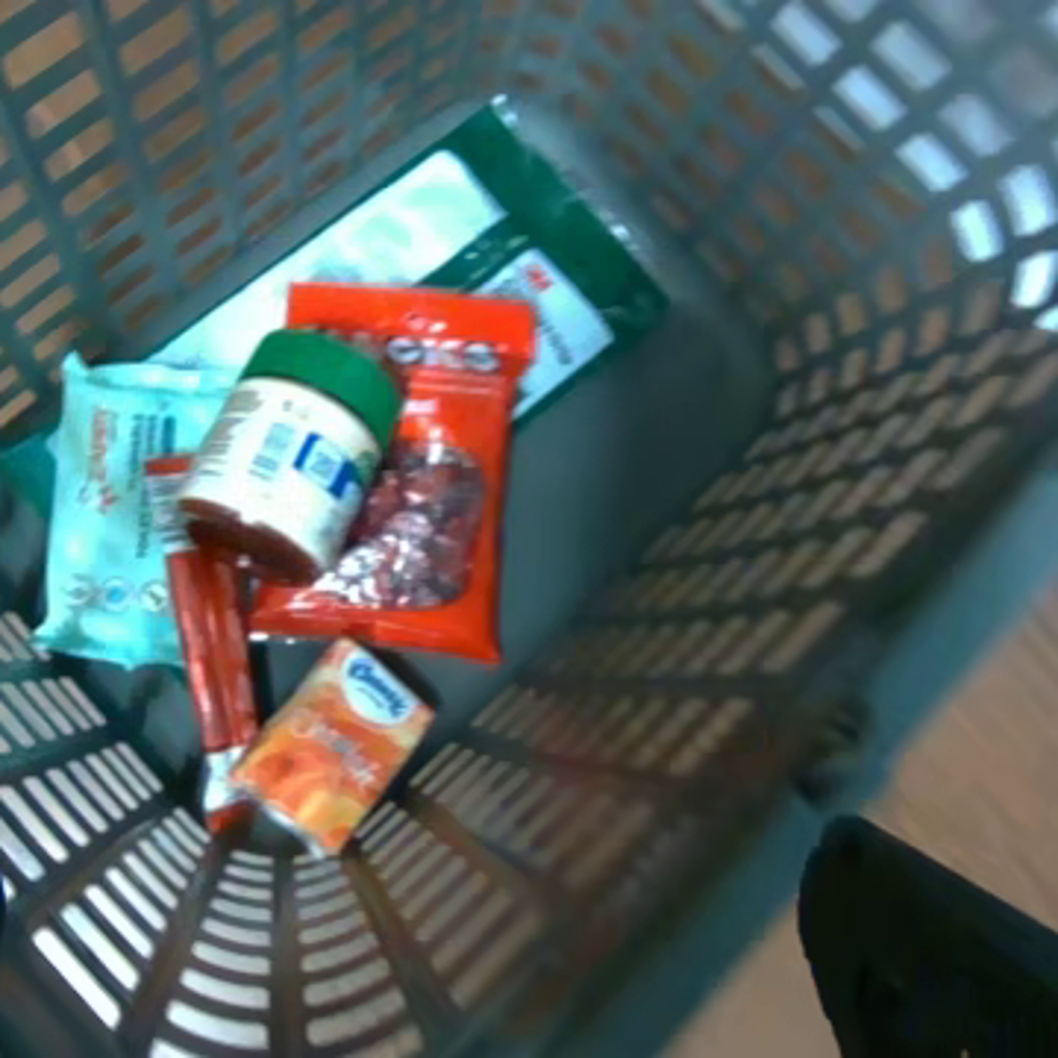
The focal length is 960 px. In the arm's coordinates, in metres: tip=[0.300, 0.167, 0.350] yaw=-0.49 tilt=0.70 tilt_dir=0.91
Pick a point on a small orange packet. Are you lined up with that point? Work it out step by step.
Small orange packet: at (339, 739)
Where the gripper would land if lowered straight down: (283, 782)
Gap right in the picture ≈ 0.022 m
Gap up in the picture ≈ 0.018 m
Picture right, in the arm's axes = (cos(yaw), sin(yaw)) = (cos(-0.49), sin(-0.49)) = (0.882, -0.471)
Picture up, in the arm's axes = (-sin(yaw), cos(yaw)) = (0.471, 0.882)
Move = gap right · picture right + gap up · picture up = 0.022 · (0.882, -0.471) + 0.018 · (0.471, 0.882) = (0.028, 0.006) m
Target = tip + move = (0.300, 0.167) + (0.028, 0.006) = (0.328, 0.173) m
Distance to move = √(0.028² + 0.006²) = 0.029 m
Lined up (within 0.02 m)? 0.029 ≥ 0.02, so no
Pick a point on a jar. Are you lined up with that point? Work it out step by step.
Jar: at (301, 436)
Where the gripper would land if lowered straight down: (283, 782)
Gap right in the picture ≈ 0.000 m
Gap up in the picture ≈ 0.127 m
Picture right, in the arm's axes = (cos(yaw), sin(yaw)) = (cos(-0.49), sin(-0.49)) = (0.882, -0.471)
Picture up, in the arm's axes = (-sin(yaw), cos(yaw)) = (0.471, 0.882)
Move = gap right · picture right + gap up · picture up = 0.000 · (0.882, -0.471) + 0.127 · (0.471, 0.882) = (0.060, 0.112) m
Target = tip + move = (0.300, 0.167) + (0.060, 0.112) = (0.360, 0.279) m
Distance to move = √(0.060² + 0.112²) = 0.127 m
Lined up (within 0.02 m)? 0.127 ≥ 0.02, so no
